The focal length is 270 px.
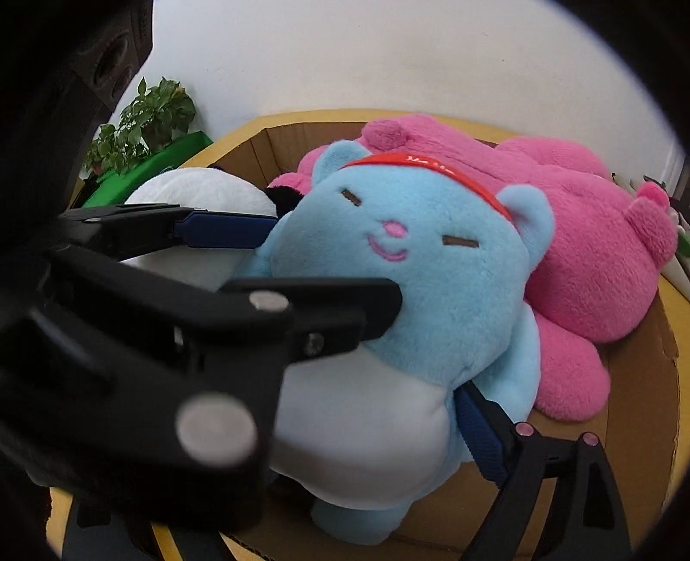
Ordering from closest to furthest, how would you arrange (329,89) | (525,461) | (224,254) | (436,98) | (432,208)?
(525,461) < (432,208) < (224,254) < (436,98) < (329,89)

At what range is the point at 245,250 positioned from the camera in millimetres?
124

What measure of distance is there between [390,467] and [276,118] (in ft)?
2.828

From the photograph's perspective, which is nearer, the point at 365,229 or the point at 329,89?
the point at 365,229

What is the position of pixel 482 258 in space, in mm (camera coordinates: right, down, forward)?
(49, -14, 86)

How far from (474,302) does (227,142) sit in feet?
2.408

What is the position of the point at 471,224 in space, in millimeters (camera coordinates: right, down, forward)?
(45, -27, 86)

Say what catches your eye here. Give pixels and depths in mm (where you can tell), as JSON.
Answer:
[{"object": "potted plant", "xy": [146, 121]}, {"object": "green bag", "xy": [151, 168], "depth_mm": 704}, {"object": "box", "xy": [638, 367]}]

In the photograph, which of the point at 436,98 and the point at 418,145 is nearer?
the point at 418,145

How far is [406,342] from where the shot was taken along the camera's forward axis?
87 mm

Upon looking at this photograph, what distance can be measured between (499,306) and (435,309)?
27 mm

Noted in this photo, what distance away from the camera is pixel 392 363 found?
89mm

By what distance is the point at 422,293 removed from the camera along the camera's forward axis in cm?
8.7

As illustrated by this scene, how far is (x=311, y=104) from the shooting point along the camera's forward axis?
636 millimetres

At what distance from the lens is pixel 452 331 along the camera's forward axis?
86 mm

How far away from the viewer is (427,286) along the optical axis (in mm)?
87

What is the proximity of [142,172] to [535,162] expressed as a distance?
3.602 ft

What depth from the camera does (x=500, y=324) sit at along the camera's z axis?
0.289 ft
